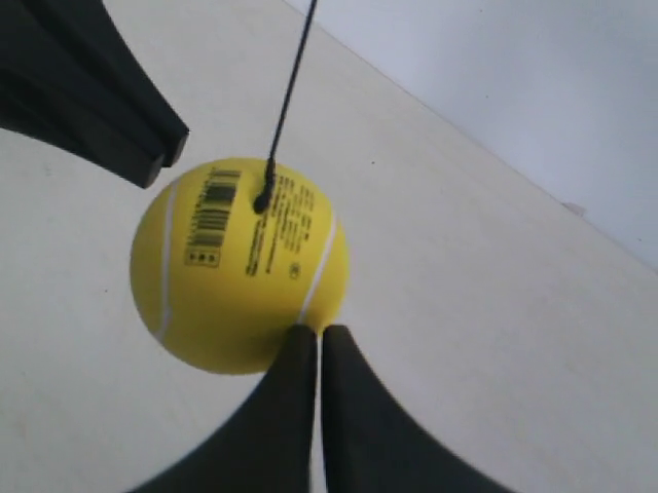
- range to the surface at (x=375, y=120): 50 cm
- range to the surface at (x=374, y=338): 30 cm
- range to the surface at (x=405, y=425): 8 cm
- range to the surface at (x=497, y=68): 48 cm
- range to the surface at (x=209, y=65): 50 cm
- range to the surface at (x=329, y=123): 48 cm
